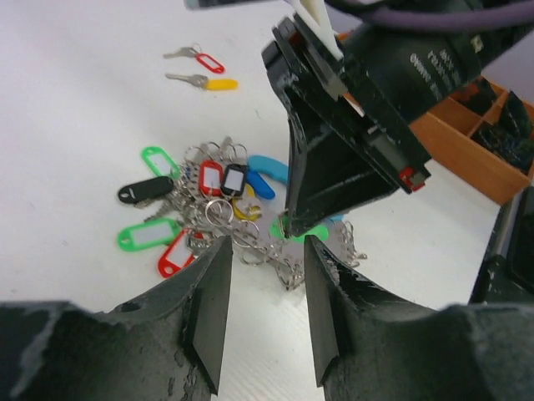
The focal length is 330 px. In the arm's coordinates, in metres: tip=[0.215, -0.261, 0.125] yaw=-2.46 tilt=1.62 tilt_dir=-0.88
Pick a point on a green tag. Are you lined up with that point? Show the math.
Green tag: pixel (148, 234)
Spot straight below the gripper: (229, 332)
Error right in the picture ≈ -0.072 m
Error up in the picture ≈ 0.070 m
Picture right, in the arm's axes = (cos(yaw), sin(yaw)) = (cos(-2.46), sin(-2.46)) = (-0.777, -0.630)
Picture up, in the arm's axes = (-sin(yaw), cos(yaw)) = (0.630, -0.777)
Move = error right × picture right + error up × picture up = -0.072 × (-0.777, -0.630) + 0.070 × (0.630, -0.777) = (0.100, -0.009) m
Target = tip + move = (0.215, -0.261) + (0.100, -0.009) = (0.315, -0.270) m
Length of the move = √(0.100² + (-0.009)²) = 0.100 m
Lined up (within 0.02 m)? 0.100 ≥ 0.02, so no
